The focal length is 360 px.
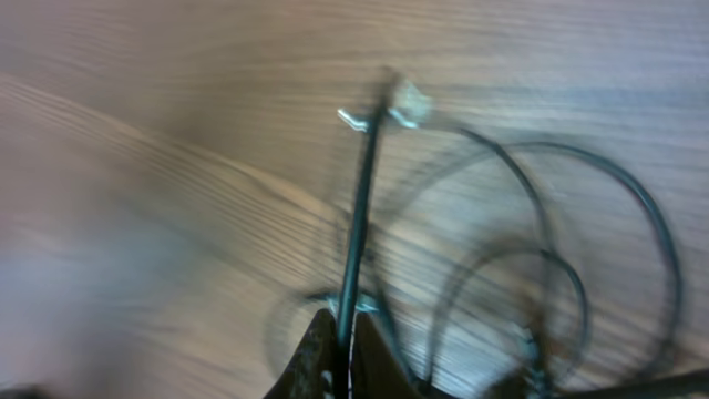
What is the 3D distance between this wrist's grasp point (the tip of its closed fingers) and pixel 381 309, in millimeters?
145

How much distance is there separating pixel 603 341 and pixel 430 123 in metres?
0.145

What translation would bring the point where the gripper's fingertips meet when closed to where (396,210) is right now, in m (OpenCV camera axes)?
(0.028, -0.027, 0.132)

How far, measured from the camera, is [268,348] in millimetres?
279

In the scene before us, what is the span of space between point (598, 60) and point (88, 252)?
48.2cm

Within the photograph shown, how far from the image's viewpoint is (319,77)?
0.814 feet

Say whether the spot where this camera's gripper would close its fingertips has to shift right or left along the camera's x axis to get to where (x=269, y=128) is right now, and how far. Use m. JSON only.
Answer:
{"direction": "left", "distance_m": 0.061}

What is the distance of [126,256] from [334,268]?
24.1 centimetres

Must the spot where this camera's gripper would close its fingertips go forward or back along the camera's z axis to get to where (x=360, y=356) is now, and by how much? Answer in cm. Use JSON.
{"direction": "back", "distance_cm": 2.6}

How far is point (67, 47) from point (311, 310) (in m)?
0.406

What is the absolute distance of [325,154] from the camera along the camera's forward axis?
249mm

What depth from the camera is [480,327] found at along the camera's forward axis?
0.206 meters

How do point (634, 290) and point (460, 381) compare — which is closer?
point (634, 290)

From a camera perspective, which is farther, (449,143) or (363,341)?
(449,143)

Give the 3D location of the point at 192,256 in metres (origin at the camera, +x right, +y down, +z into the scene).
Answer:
(-0.140, 0.051, 0.315)

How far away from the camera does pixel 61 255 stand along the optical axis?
1.373ft

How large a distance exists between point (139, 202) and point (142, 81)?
0.115 metres

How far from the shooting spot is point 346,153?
241 mm

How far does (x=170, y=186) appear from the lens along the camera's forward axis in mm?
325

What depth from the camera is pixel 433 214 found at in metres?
0.216

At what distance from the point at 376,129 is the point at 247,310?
0.176m

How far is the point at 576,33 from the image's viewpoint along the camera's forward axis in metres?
0.179

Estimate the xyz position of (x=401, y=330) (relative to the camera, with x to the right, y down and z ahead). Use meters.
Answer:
(0.032, 0.084, 0.228)

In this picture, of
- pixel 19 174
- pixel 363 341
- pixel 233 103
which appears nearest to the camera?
pixel 363 341

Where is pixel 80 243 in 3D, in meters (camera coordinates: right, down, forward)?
(-0.303, 0.051, 0.398)

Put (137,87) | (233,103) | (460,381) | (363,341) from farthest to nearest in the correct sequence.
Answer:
(137,87) → (233,103) → (460,381) → (363,341)

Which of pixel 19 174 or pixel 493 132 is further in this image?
pixel 19 174
